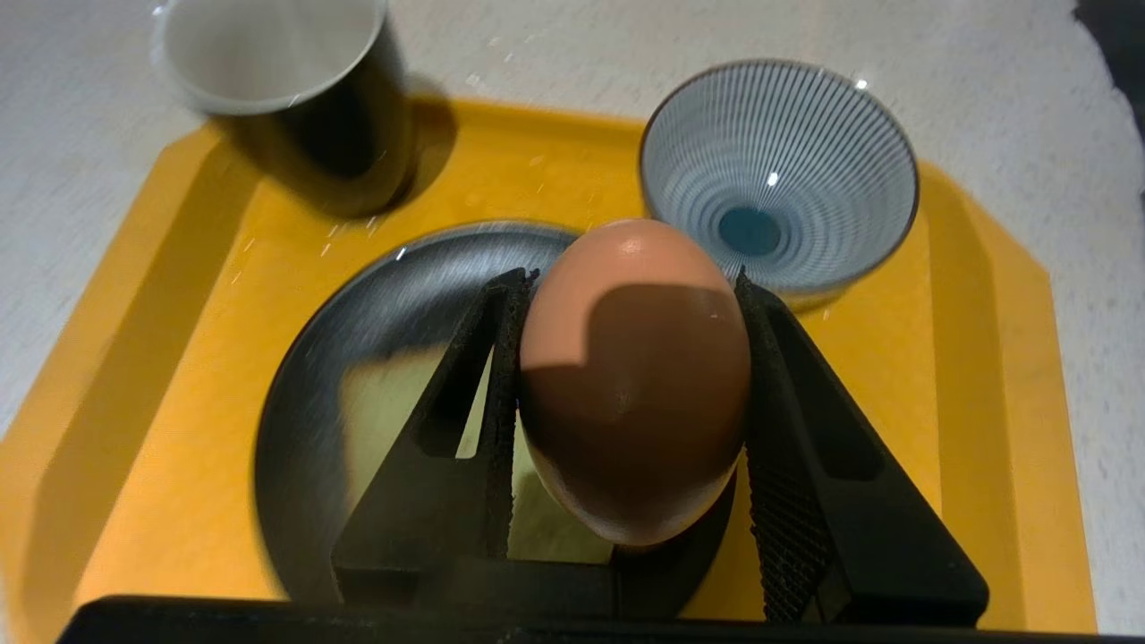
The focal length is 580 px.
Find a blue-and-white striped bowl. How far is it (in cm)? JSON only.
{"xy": [776, 157], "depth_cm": 26.7}
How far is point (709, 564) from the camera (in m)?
0.217
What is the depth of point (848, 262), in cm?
23.3
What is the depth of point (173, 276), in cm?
27.1
